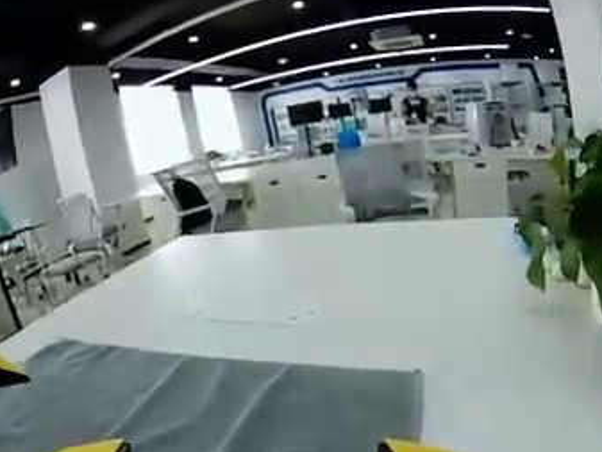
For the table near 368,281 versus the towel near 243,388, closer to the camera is the towel.
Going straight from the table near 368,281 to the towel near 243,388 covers 0.4 m.
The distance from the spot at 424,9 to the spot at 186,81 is 3.9 m.
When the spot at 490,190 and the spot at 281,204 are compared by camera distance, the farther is the spot at 281,204.
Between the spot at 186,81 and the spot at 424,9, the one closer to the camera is the spot at 424,9.
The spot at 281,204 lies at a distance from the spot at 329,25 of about 3.6 m.
